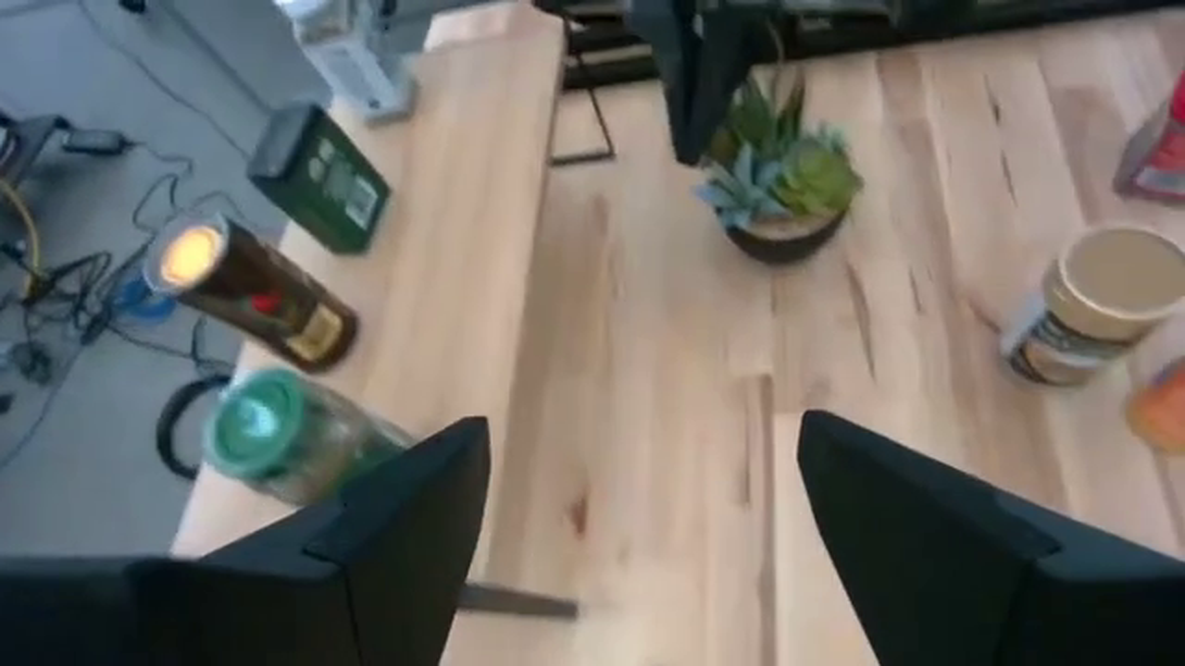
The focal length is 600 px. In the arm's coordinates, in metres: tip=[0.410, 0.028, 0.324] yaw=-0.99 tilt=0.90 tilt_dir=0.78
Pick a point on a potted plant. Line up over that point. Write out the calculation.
Potted plant: pixel (784, 184)
Spot straight below the gripper: (741, 617)
Error right in the image ~ 0.066 m
Error up in the image ~ 0.268 m
Image right, in the arm's axes = (cos(yaw), sin(yaw)) = (cos(-0.99), sin(-0.99)) = (0.549, -0.836)
Image up, in the arm's axes = (-sin(yaw), cos(yaw)) = (0.836, 0.549)
Move = error right * image right + error up * image up = 0.066 * (0.549, -0.836) + 0.268 * (0.836, 0.549) = (0.260, 0.092) m
Goal = tip + move = (0.410, 0.028) + (0.260, 0.092) = (0.670, 0.120) m
Length of the move = sqrt(0.260**2 + 0.092**2) = 0.276 m
Lined up before the move (within 0.02 m)? 0.276 >= 0.02, so no
